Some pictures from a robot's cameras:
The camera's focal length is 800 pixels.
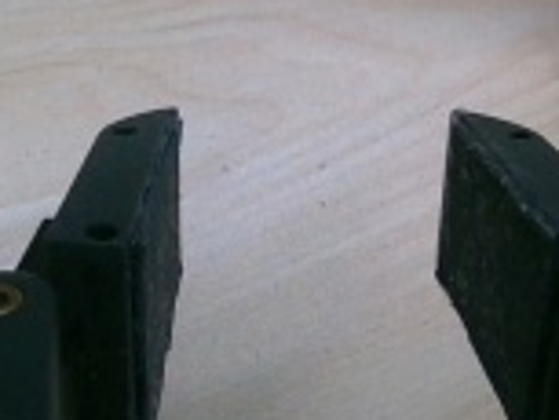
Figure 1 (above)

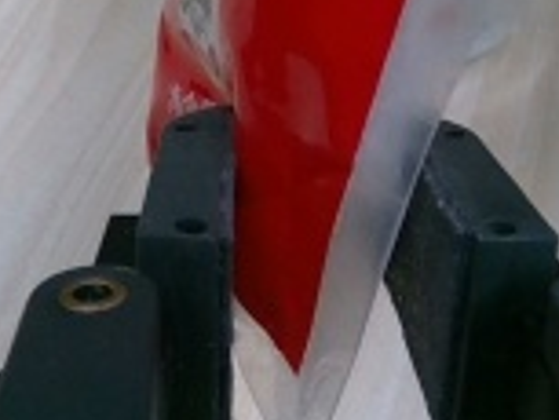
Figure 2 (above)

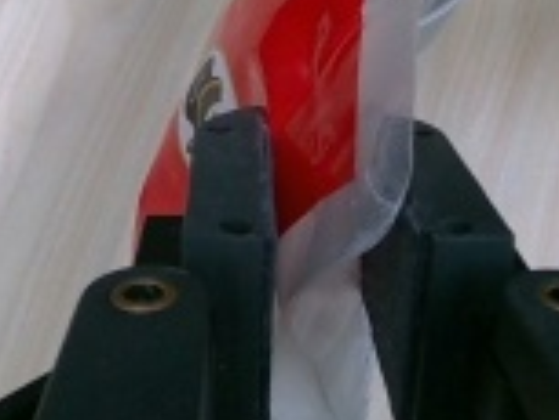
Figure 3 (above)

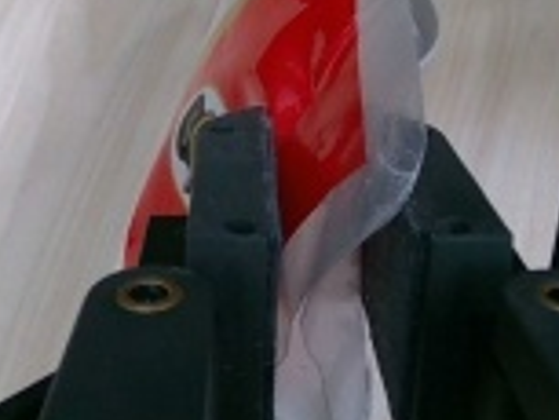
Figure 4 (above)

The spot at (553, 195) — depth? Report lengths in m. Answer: 0.402
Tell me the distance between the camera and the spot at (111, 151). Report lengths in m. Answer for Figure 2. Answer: 0.268
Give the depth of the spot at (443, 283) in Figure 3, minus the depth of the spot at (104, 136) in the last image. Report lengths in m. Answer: -0.289
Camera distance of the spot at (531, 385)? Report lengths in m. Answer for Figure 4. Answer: 0.072
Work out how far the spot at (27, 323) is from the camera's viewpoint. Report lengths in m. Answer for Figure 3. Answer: 0.332
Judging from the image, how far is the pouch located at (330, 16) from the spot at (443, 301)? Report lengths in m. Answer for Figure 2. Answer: 0.035
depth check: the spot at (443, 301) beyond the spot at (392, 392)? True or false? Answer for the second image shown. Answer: false
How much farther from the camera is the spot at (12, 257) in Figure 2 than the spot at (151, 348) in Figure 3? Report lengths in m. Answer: 0.172
